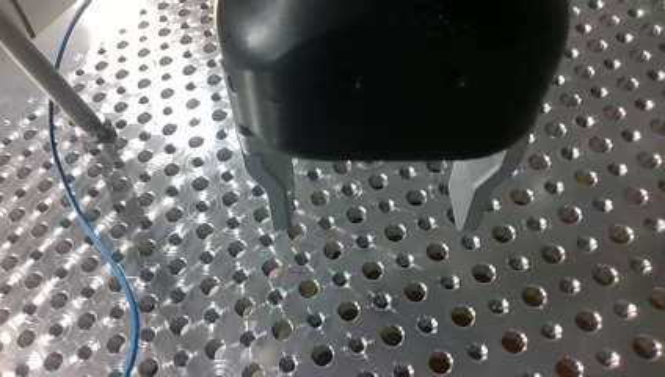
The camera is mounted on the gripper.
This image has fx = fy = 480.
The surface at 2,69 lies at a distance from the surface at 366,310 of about 30 centimeters.
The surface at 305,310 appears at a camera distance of 20 centimeters.
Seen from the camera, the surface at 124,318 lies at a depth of 21 centimeters.
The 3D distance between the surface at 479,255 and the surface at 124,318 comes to 16 centimeters.
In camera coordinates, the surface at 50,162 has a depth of 27 centimeters.
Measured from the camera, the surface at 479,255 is 20 centimeters away.
